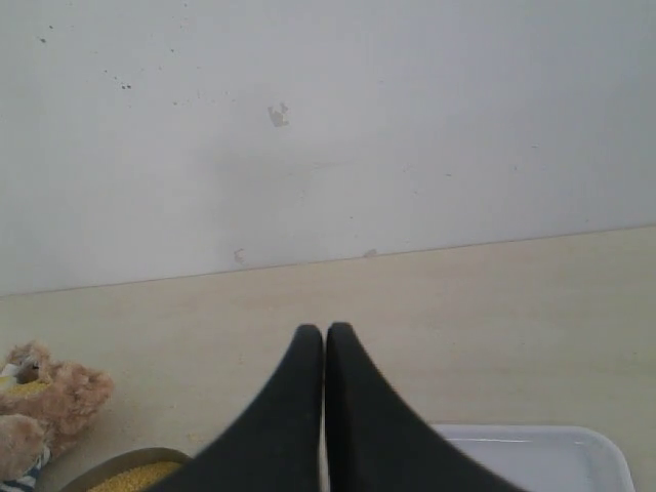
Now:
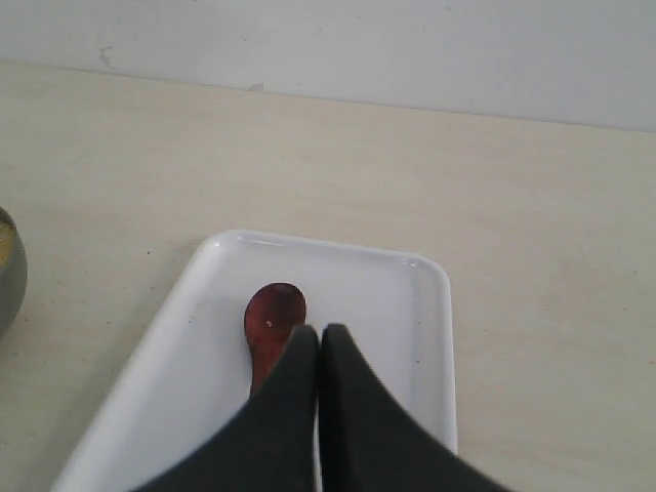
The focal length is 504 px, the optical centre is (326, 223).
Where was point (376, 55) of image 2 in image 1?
[477, 203]
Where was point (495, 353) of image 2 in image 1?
out of view
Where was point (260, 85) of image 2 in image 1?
[374, 251]
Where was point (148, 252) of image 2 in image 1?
hidden
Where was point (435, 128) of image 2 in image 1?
[557, 261]
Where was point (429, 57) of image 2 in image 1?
[531, 194]
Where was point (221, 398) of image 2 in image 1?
out of view
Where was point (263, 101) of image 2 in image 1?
[380, 266]
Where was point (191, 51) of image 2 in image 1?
[308, 237]
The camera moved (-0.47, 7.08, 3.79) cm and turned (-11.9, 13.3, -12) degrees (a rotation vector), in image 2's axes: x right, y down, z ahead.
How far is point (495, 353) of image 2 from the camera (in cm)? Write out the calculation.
Match in image 1: out of view, so can't triangulate
Estimated depth ≈ 34.4 cm
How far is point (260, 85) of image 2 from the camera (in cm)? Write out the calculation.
Match in image 1: (374, 251)
Lens distortion: small
Without the rotation = (374, 251) rotated by (11.9, -13.3, 12) degrees = (261, 143)
Parallax in y = 143 − 85 = 58 px
Pixels from centre = 143 − 223 = -80 px
Depth = (focal length × move down − pixels from centre × move ahead) ÷ parallax = (504 × 7.08 − (-80) × 3.79) ÷ 58 = (3568.32 − (-303.2)) ÷ 58 = 3871.52 ÷ 58 = 66.8 cm
